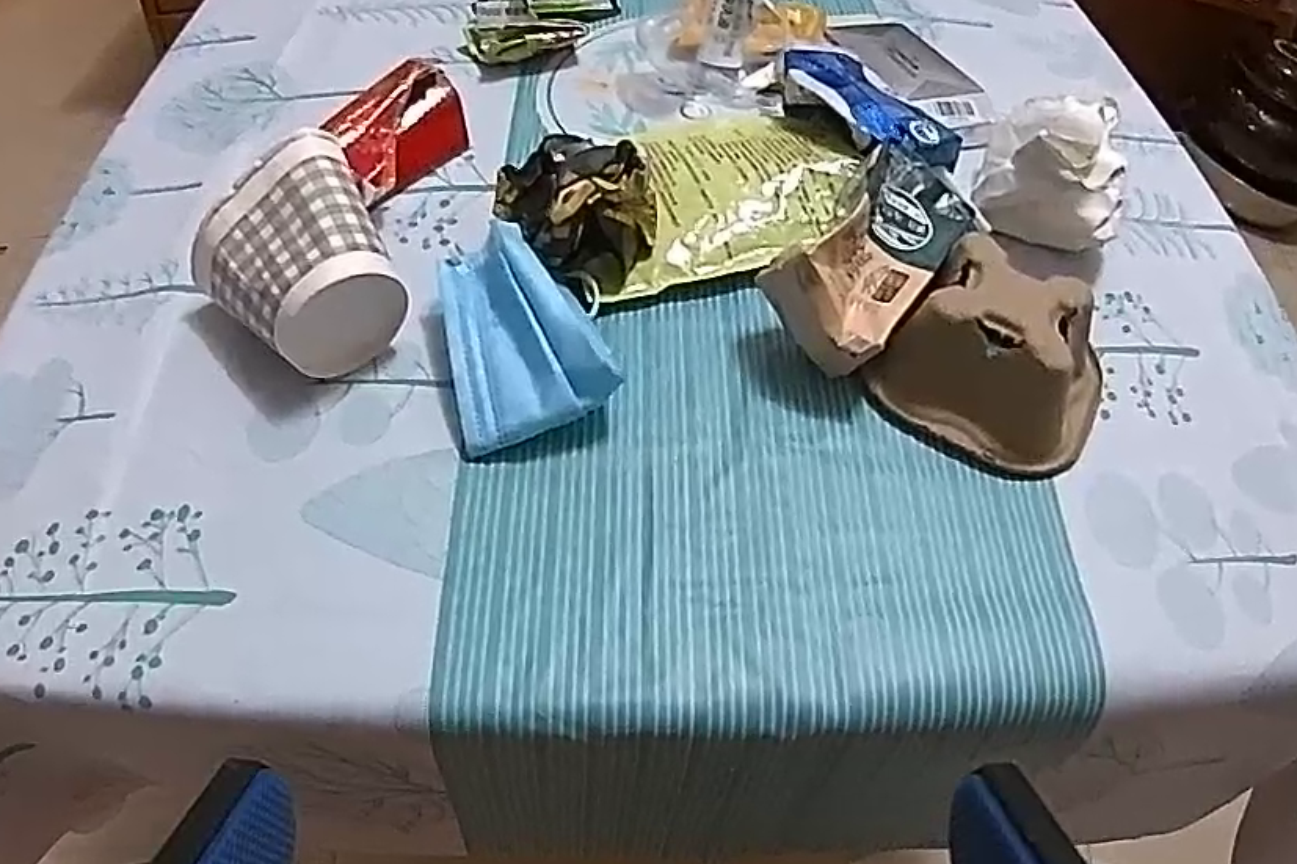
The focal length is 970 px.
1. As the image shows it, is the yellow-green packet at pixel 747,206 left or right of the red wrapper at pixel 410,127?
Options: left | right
right
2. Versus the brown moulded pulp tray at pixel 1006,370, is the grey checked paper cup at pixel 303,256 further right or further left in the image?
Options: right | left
left
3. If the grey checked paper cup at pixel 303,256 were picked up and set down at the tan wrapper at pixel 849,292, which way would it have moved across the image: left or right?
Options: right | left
right
